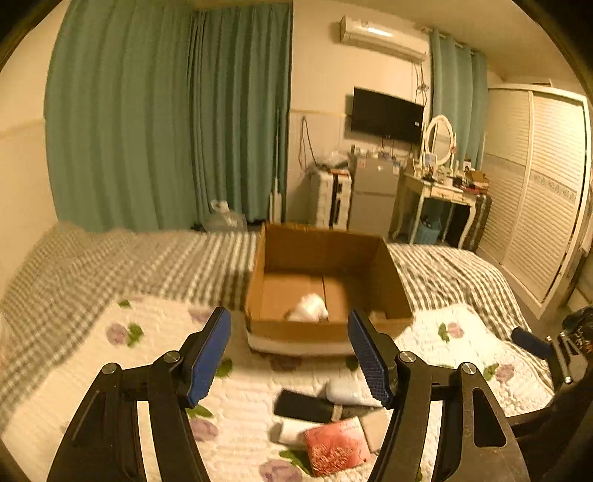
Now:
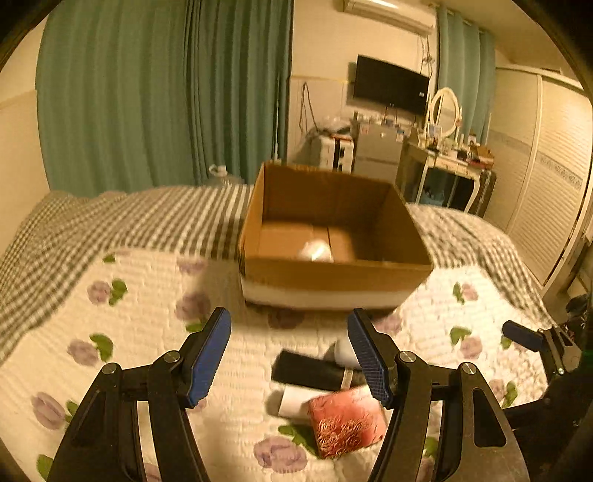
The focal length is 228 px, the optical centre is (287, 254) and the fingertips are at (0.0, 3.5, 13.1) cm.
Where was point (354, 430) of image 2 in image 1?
[342, 454]
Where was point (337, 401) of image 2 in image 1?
[327, 431]
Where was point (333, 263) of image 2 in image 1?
[326, 319]
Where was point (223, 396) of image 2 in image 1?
[232, 427]
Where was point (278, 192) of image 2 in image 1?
[278, 248]
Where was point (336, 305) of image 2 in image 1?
[329, 352]
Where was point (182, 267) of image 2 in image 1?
[193, 315]
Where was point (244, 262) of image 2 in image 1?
[250, 322]
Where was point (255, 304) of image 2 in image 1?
[259, 351]
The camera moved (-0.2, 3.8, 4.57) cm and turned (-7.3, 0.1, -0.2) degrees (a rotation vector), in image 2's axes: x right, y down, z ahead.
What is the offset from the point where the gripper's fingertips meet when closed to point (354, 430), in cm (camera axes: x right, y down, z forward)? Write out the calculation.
Same point in image 1: (342, 454)
Lens distortion: too large to triangulate
Estimated depth ~ 16.0 cm
Right of the camera ~ 6.3 cm
Down from the camera ~ 16.6 cm
From the fingertips = (right, down, depth) - fingertips = (6.3, 16.6, 16.0) - (0.0, 3.5, 13.1) = (6.3, 13.1, 2.9) cm
Would closing now pinch that exact spot? no
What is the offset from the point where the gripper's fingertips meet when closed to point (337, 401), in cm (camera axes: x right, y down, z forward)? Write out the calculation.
Same point in image 1: (327, 431)
Lens distortion: too large to triangulate
Estimated depth ~ 18.0 cm
Right of the camera ~ 4.8 cm
Down from the camera ~ 14.0 cm
From the fingertips = (right, down, depth) - fingertips = (4.8, 14.0, 18.0) - (0.0, 3.5, 13.1) = (4.8, 10.5, 4.9) cm
Would closing now pinch that exact spot? no
